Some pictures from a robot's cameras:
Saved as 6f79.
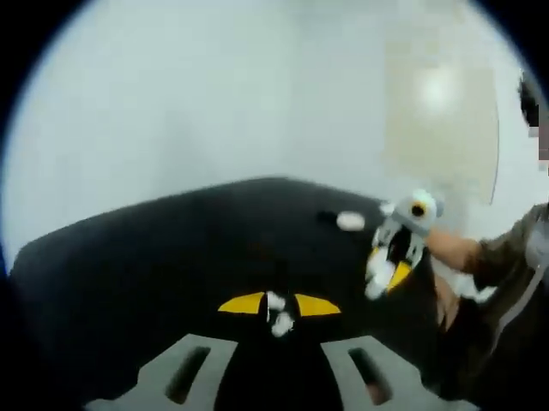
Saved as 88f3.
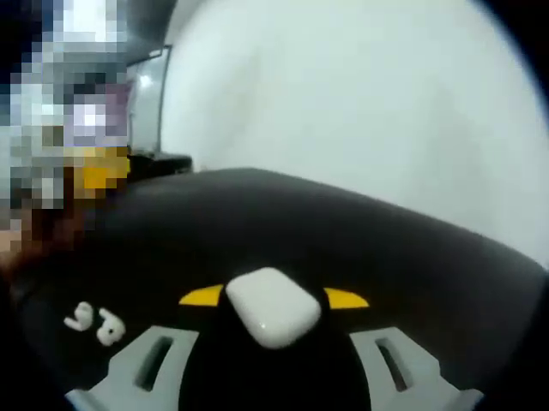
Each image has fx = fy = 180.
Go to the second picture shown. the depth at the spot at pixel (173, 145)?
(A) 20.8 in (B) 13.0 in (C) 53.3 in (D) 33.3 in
C
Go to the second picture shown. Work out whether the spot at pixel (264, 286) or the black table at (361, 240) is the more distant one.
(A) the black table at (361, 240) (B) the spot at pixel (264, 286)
A
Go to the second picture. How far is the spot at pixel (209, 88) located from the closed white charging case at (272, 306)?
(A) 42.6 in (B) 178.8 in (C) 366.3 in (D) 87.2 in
A
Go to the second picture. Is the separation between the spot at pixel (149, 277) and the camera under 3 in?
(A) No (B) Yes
A
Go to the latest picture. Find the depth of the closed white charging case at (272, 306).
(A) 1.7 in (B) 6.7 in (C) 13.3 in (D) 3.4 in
D
